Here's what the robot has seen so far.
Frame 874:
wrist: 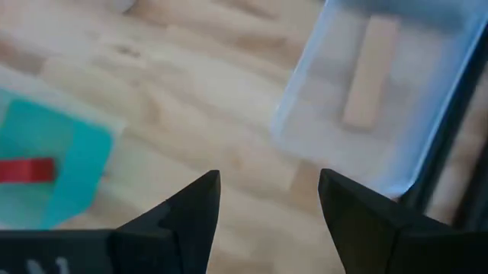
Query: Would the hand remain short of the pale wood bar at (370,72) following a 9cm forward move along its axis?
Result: yes
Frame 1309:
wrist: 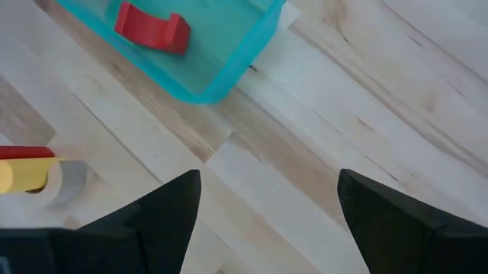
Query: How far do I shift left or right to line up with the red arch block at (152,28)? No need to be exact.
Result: 10cm left
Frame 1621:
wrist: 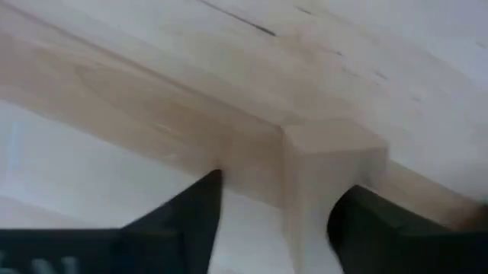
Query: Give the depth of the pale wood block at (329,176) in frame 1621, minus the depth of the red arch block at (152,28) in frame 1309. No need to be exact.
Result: -16cm
